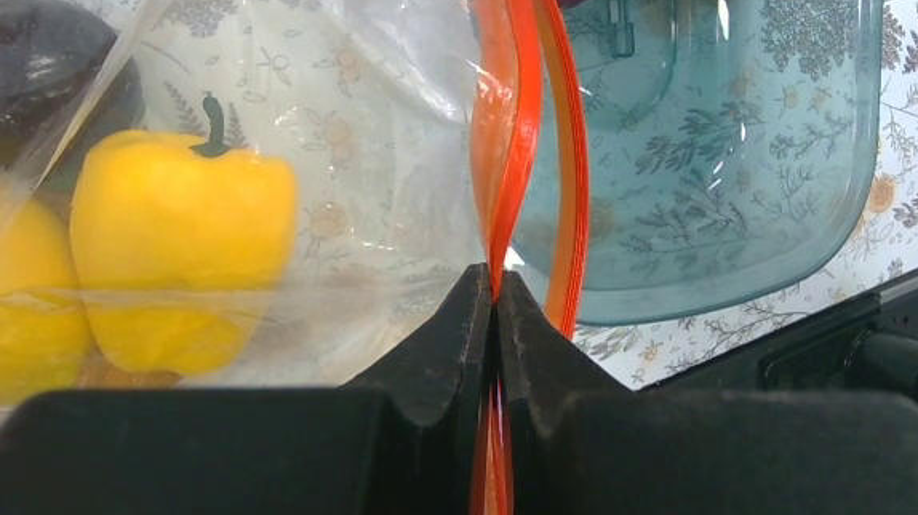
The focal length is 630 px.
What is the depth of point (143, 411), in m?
0.032
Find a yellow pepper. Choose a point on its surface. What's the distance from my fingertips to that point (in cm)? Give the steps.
Where the fingertips would meet: pixel (493, 281), depth ≈ 14.9 cm
Yellow pepper: pixel (183, 219), depth ≈ 21.1 cm
Ahead = object depth - fingertip depth = 21.1 - 14.9 = 6.2 cm
Right of the fingertips ≈ -10.5 cm
Down from the fingertips ≈ -1.3 cm
Straight-line distance = √(ahead² + right² + down²) = √(6.2² + (-10.5)² + (-1.3)²) = 12.3 cm
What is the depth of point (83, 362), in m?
0.224
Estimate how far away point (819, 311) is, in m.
0.462
